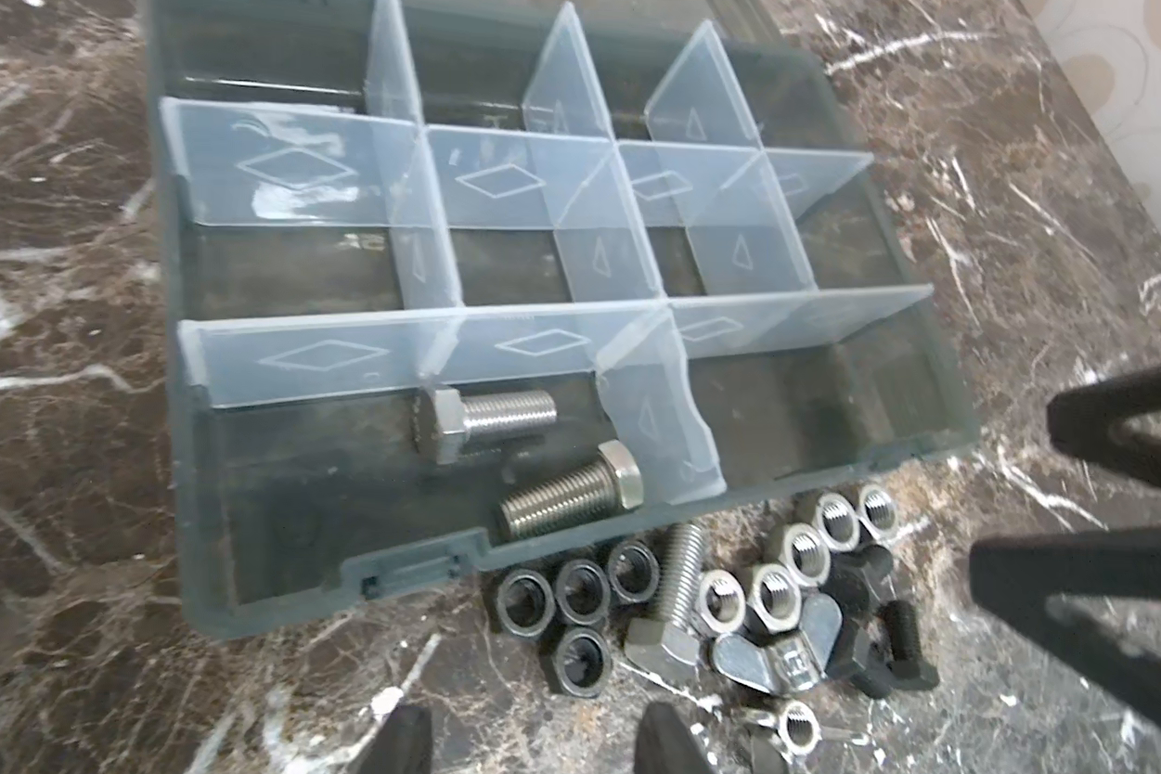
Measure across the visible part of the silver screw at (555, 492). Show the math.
Physical size ≈ 4.9 cm
Opposite edges: (500, 508), (638, 470)
Size in pixels = √((638 - 500)² + (508 - 470)²) = 143 px
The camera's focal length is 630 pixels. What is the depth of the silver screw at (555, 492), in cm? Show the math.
Distance from the camera = focal length · physical size / size in pixels = 630 · 4.9 / 143 = 21.6 cm
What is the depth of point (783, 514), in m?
0.274
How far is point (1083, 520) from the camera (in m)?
0.349
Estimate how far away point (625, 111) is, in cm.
31.8
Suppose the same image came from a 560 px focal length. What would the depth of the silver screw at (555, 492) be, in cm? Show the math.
Distance from the camera = focal length · physical size / size in pixels = 560 · 4.9 / 143 = 19.2 cm
